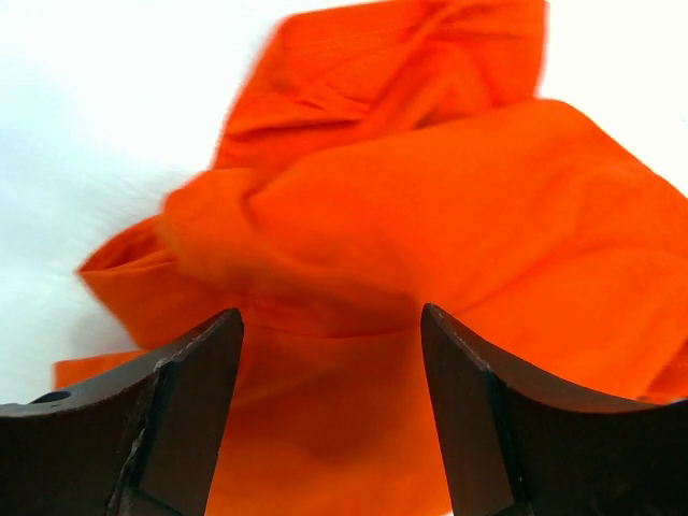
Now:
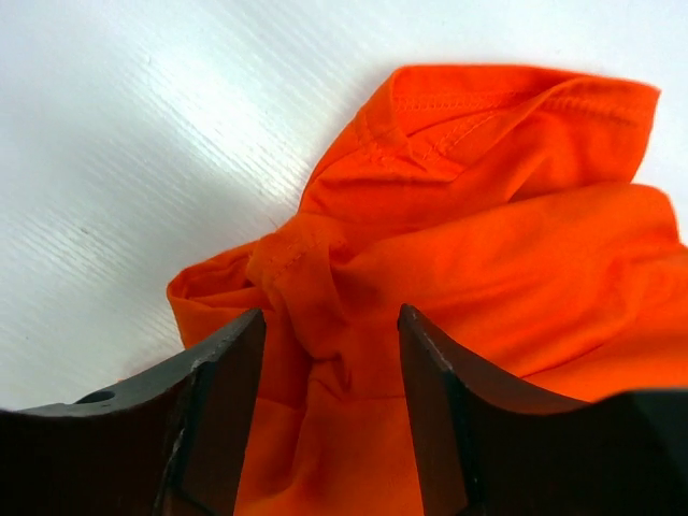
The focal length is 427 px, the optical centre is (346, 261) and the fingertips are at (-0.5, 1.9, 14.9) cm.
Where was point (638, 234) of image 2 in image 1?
[562, 149]
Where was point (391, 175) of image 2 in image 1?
[295, 120]
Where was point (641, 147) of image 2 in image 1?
[537, 61]
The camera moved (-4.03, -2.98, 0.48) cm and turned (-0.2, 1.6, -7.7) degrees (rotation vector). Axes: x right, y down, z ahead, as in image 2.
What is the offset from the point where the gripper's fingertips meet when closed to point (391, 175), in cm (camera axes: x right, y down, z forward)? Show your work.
Match in image 1: (295, 120)
Lens distortion: small
With the camera's turn undone = (295, 120) rotated by (0.2, -1.6, 7.7) degrees = (302, 112)
Disparity in x = 302 - 391 = -89 px
Pixels from centre = 302 - 346 = -44 px
Depth = (focal length * move right - pixels from centre * move ahead) / disparity = (427 * (-4.03) - (-44) * 0.48) / (-89) = (-1720.81 - (-21.12)) / (-89) = -1699.69 / (-89) = 19.1 cm
Right of the camera = (x - centre x) * depth / focal length = (391 - 346) * 19.1 / 427 = 2.0 cm
Down from the camera = (y - centre y) * depth / focal length = (175 - 261) * 19.1 / 427 = -3.8 cm
From the fingertips = (right, down, depth) - fingertips = (2.0, -3.8, 19.1) - (-0.5, 1.9, 14.9) = (2.5, -5.7, 4.2) cm
Is that point where the fingertips would close? no
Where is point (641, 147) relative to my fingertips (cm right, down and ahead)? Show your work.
Match in image 1: (537, 61)
Lens distortion: small
With the camera's turn undone = (537, 61) rotated by (0.2, -1.6, 7.7) degrees = (548, 88)
Disparity in x = 548 - 641 = -93 px
Pixels from centre = 548 - 346 = 202 px
Depth = (focal length * move right - pixels from centre * move ahead) / disparity = (427 * (-4.03) - 202 * 0.48) / (-93) = (-1720.81 - 96.96) / (-93) = -1817.77 / (-93) = 19.5 cm
Right of the camera ~ 13.7 cm
Down from the camera ~ -5.3 cm
From the fingertips = (right, down, depth) - fingertips = (13.7, -5.3, 19.5) - (-0.5, 1.9, 14.9) = (14.2, -7.2, 4.6) cm
Is that point where the fingertips would close? no
